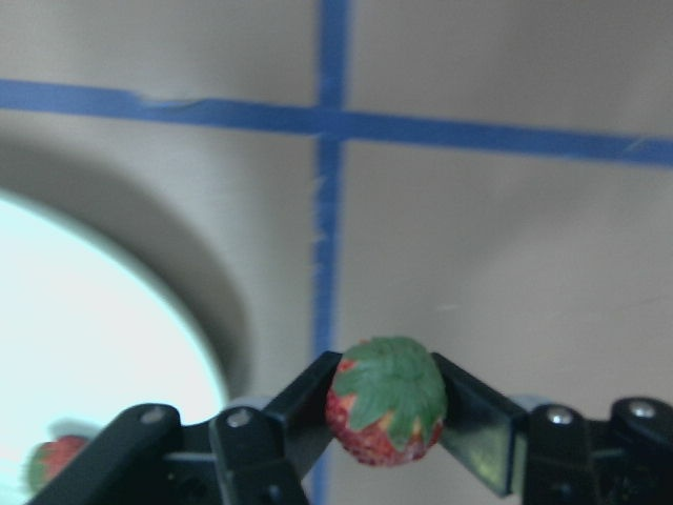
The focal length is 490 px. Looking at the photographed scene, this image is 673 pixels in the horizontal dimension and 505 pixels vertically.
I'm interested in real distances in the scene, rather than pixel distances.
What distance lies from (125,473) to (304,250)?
10.5 centimetres

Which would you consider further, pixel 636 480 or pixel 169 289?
pixel 169 289

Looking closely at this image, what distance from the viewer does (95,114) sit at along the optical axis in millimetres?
158

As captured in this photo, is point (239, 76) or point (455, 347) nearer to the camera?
point (239, 76)

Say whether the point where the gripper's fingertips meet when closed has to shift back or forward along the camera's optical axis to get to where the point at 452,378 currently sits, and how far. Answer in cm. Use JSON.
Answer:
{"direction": "back", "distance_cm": 3.1}

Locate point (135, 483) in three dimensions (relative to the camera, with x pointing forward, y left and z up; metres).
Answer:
(0.089, 0.038, -0.042)

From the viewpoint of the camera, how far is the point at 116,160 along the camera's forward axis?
6.51 inches

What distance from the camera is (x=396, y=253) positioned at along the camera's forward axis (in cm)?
18.3

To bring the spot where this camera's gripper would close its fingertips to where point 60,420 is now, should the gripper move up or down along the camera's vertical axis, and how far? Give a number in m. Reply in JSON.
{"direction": "down", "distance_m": 0.038}

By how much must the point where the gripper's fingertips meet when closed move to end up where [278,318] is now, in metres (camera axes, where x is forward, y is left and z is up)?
(0.040, 0.038, 0.011)

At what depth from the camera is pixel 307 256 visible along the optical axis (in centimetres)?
18.5

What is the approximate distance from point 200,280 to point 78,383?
0.077 m

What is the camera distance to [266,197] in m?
0.172

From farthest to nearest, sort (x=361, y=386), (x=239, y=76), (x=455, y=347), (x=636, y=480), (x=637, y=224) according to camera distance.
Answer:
(x=455, y=347)
(x=637, y=224)
(x=239, y=76)
(x=361, y=386)
(x=636, y=480)

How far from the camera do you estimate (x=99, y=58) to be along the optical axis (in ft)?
0.488

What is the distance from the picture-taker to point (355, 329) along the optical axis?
7.95 inches

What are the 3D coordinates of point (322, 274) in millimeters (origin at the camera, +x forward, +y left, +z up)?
(189, 9, -9)

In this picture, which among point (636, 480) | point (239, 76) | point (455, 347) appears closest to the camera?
point (636, 480)

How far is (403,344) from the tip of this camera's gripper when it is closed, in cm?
3.4

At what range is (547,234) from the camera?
17.7 centimetres

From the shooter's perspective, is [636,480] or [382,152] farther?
[382,152]

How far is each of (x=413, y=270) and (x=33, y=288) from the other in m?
0.145

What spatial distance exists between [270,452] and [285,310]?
0.354 feet

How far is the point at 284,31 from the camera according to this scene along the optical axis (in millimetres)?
145

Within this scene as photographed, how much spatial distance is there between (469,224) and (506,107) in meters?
0.042

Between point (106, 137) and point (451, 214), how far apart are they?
11.9 cm

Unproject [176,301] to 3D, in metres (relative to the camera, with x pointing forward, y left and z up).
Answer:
(0.194, 0.067, -0.020)
